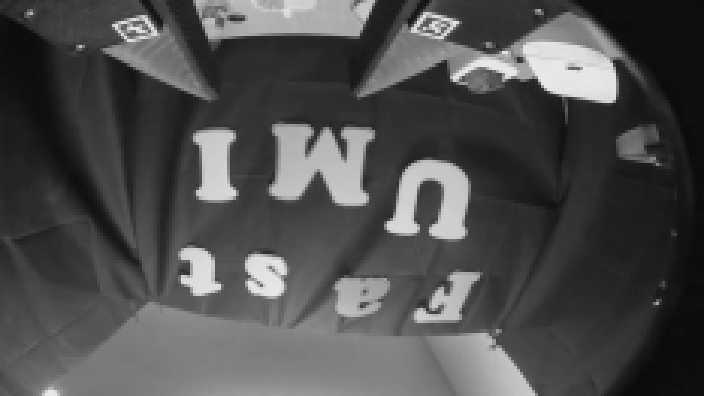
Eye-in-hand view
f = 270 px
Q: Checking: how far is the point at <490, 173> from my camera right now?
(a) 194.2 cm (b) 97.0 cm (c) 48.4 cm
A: (b)
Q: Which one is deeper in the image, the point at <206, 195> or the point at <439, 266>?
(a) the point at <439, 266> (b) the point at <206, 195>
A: (a)
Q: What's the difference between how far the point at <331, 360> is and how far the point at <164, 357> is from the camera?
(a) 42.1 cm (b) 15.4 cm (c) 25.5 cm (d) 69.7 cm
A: (d)
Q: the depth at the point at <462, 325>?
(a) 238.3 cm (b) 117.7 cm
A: (b)
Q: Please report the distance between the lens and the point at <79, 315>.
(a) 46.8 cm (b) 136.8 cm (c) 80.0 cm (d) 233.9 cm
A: (a)
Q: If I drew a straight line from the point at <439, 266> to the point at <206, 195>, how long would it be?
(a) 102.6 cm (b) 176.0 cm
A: (a)
